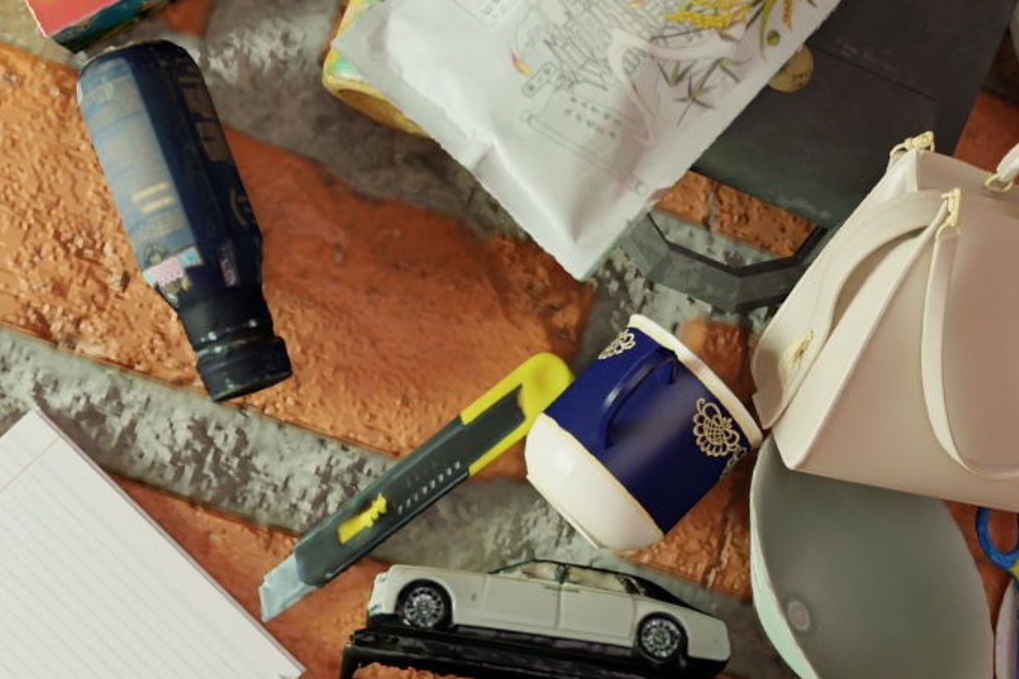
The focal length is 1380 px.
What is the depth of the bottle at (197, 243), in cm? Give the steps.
Edges: (124, 47), (254, 393)
True size ≈ 16.7 cm
Size in pixels = √((254 − 124)² + (393 − 47)²) = 370 px
Depth = focal length × true size / size in pixels = 1380 × 16.7 / 370 = 62.3 cm
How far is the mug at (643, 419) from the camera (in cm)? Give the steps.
Edges: (708, 365), (559, 515)
True size ≈ 9.7 cm
Size in pixels = √((708 − 559)² + (515 − 365)²) = 211 px
Depth = focal length × true size / size in pixels = 1380 × 9.7 / 211 = 63.4 cm
